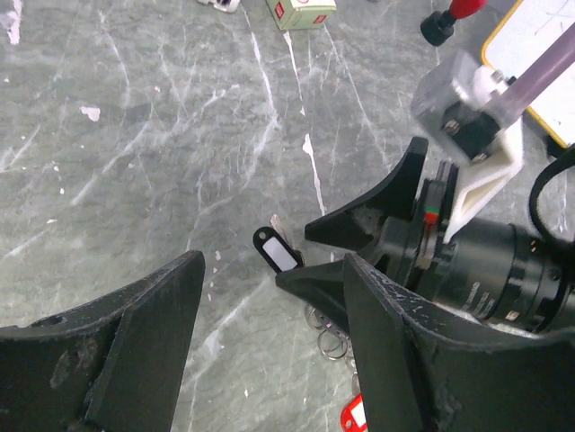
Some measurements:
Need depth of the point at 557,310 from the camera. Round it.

about 0.17 metres

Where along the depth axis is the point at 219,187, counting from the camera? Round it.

about 0.28 metres

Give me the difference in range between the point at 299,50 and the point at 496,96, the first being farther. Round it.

about 0.22 metres

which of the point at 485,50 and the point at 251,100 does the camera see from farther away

the point at 485,50

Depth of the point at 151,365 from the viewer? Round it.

about 0.10 metres

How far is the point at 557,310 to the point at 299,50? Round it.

about 0.31 metres

